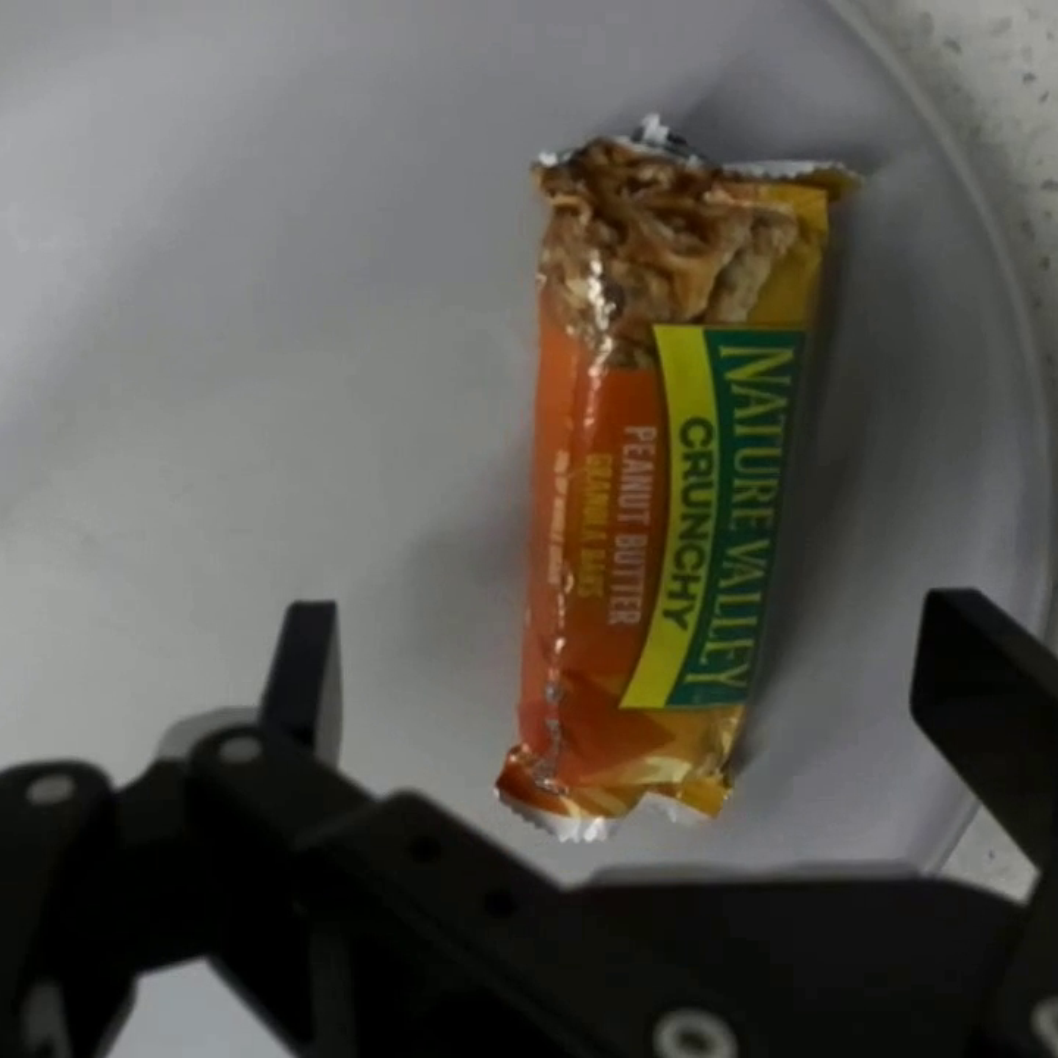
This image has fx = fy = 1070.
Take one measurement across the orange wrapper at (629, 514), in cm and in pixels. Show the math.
Actual size ~ 12.2 cm
Edges: (569, 837), (696, 156)
Size in pixels = sqrt((696 - 569)**2 + (837 - 156)**2) = 693 px
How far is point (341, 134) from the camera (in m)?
0.181
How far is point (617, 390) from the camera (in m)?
0.166
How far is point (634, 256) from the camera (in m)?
0.163
